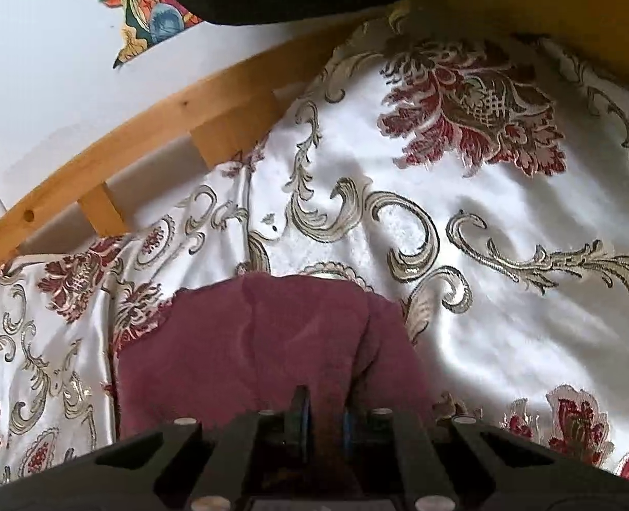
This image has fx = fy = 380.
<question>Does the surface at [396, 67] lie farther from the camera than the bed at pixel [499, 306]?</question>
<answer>Yes</answer>
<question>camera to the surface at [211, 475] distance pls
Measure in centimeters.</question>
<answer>6.0 cm</answer>
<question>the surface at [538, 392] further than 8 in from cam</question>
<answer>No</answer>
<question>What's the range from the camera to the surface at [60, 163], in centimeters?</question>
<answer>49.1 cm</answer>
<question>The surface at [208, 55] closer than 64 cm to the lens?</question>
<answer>Yes</answer>
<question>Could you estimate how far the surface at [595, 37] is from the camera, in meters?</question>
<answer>0.219 m</answer>
